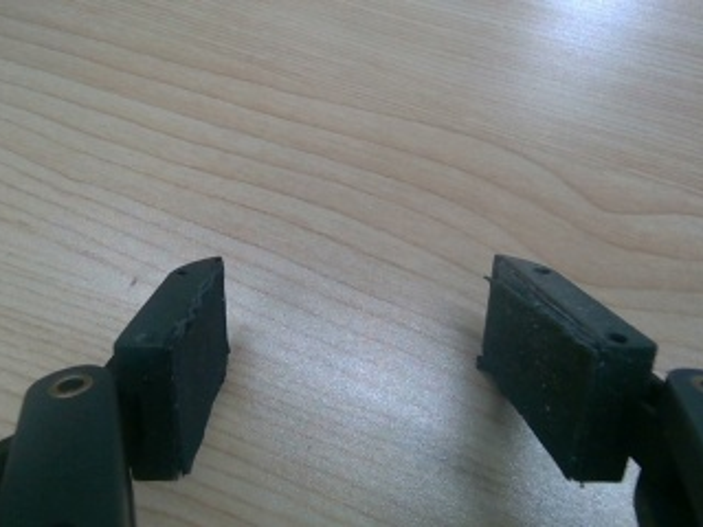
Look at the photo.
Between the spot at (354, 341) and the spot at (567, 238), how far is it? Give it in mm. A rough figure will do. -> 63 mm
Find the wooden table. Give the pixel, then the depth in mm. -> (291, 132), 145 mm
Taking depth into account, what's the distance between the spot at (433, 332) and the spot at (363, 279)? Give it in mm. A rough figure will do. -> 21 mm
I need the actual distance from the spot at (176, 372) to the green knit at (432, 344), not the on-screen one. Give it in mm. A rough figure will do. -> This image doesn't seem to have a green knit in it.
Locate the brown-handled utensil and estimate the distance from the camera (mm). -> I don't see a brown-handled utensil.
